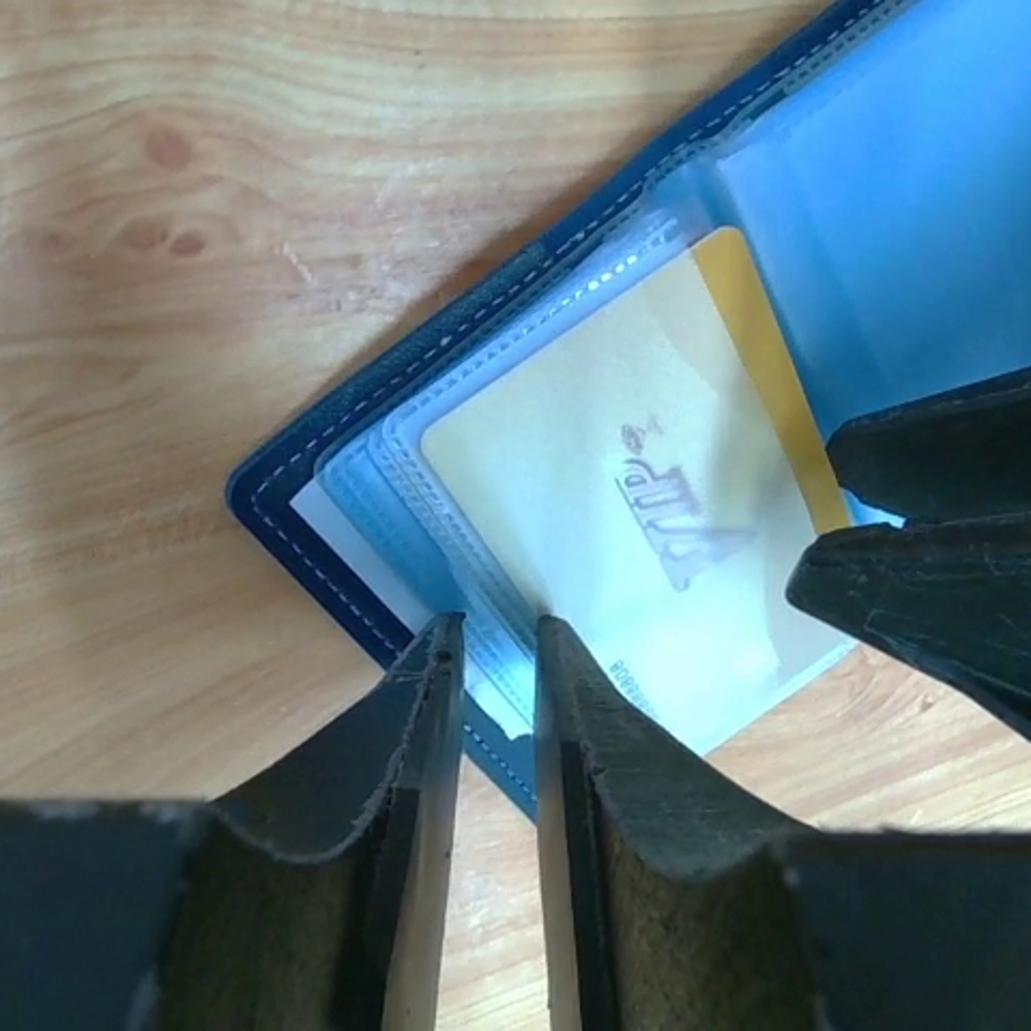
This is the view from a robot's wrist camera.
(1) Is the yellowish credit card at (634, 471) thinner than 10 cm across? Answer in JSON.
Solution: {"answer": true}
(2) Starting from the yellowish credit card at (634, 471), which way in the image do you go to reach the card holder at (924, 160): up or down? Answer in JSON.
Solution: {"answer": "up"}
(3) right or left: to end up in the horizontal centre of the frame, which way does the card holder at (924, 160) move? Answer in JSON.
Solution: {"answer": "left"}
(4) What horizontal direction, left or right, takes the card holder at (924, 160) to the yellowish credit card at (634, 471) in this picture? Answer in JSON.
Solution: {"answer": "left"}
